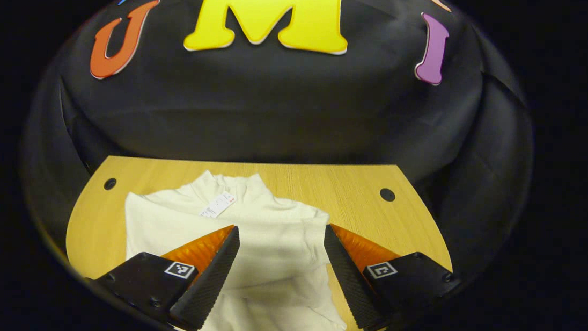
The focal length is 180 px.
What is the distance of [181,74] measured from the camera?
0.237 m

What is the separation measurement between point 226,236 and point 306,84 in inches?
11.90

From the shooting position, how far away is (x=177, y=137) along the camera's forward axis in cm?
33.5

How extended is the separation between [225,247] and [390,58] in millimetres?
439

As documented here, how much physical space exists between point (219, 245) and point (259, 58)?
315 mm

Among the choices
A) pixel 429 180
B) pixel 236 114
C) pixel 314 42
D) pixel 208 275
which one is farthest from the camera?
pixel 429 180

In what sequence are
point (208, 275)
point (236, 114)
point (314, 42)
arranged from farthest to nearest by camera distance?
1. point (236, 114)
2. point (314, 42)
3. point (208, 275)

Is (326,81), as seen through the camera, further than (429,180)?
No

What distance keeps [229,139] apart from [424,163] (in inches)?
23.96

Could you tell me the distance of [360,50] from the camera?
0.244 m

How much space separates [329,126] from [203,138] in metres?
0.286

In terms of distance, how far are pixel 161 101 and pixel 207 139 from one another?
0.501 ft

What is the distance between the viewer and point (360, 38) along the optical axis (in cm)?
22.7

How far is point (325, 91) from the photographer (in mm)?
304

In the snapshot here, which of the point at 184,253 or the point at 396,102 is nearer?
the point at 184,253

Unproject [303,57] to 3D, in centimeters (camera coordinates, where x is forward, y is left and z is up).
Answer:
(25.2, -2.0, 21.9)

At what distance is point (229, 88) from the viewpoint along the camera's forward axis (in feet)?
0.913

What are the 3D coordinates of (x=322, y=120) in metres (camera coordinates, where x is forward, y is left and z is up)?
(0.351, -0.062, 0.108)

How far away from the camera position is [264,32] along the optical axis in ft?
0.670

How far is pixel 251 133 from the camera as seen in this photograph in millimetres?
355

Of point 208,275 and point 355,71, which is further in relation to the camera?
point 355,71

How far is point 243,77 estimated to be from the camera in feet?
0.878

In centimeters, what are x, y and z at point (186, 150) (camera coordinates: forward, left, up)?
(36.1, 26.4, 4.1)
